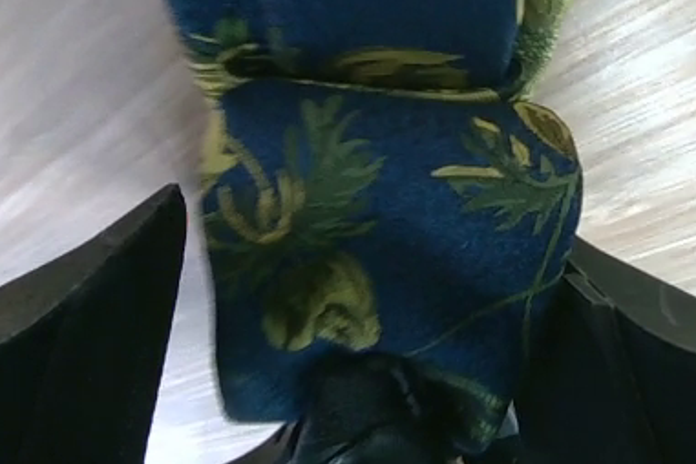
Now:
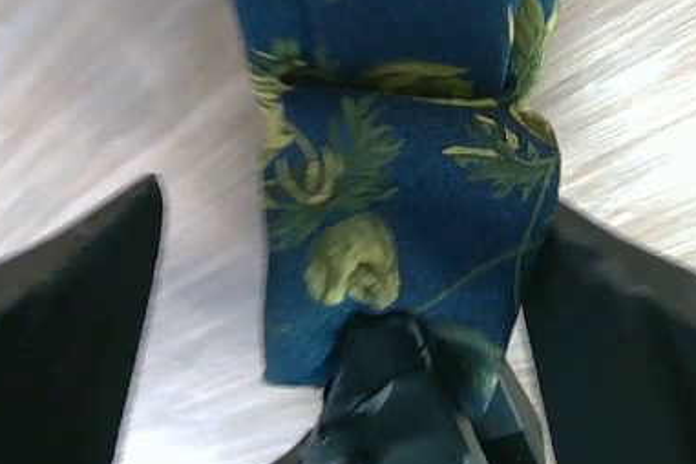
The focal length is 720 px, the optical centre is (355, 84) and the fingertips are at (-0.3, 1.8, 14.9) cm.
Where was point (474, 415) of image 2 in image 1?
[469, 453]
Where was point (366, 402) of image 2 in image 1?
[341, 455]
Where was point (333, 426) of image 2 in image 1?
out of view
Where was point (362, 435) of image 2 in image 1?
out of view
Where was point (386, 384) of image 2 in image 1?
[365, 435]
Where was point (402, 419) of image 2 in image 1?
out of view
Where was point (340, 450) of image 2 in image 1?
out of view
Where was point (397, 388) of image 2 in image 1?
[378, 439]
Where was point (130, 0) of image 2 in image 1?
out of view
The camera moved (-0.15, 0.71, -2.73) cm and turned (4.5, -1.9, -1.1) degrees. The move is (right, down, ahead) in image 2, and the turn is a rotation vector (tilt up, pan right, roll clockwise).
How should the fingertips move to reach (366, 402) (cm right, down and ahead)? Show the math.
Match in image 1: (341, 455)
Lens distortion: small
With the camera's turn undone = (341, 455) rotated by (-4.5, 1.9, 1.1) degrees = (357, 530)
Shift in y = 530 - 402 = 128 px
Pixels from centre = 530 - 84 = 446 px
Depth = (focal length * move down - pixels from centre * move ahead) / shift = (720 * 0.71 - 446 * (-2.73)) / 128 = (511.2 - (-1217.58)) / 128 = 1728.78 / 128 = 13.5 cm
Right of the camera = (x - centre x) * depth / focal length = (366 - 355) * 13.5 / 720 = 0.2 cm
Down from the camera = (y - centre y) * depth / focal length = (402 - 84) * 13.5 / 720 = 6.0 cm
Offset = (right, down, depth) - fingertips = (0.2, 6.0, 13.5) - (-0.3, 1.8, 14.9) = (0.5, 4.2, -1.4) cm
Between the fingers? maybe
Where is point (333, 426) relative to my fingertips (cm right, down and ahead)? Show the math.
Match in image 1: out of view, so can't triangulate
Estimated depth: about 13.5 cm
Right of the camera = (x - centre x) * depth / focal length = (333 - 355) * 13.5 / 720 = -0.4 cm
Down from the camera = (y - centre y) * depth / focal length = (426 - 84) * 13.5 / 720 = 6.4 cm
Offset = (right, down, depth) - fingertips = (-0.4, 6.4, 13.5) - (-0.3, 1.8, 14.9) = (-0.1, 4.6, -1.4) cm
Between the fingers? no
